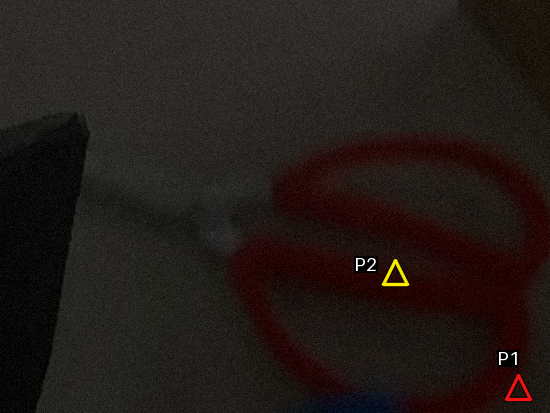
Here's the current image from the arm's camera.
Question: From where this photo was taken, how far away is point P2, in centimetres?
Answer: Looks like 23.5 cm.

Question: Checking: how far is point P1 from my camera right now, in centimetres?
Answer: The camera is 21.2 cm from point P1.

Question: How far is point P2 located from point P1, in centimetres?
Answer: Approximately 4.5 cm.

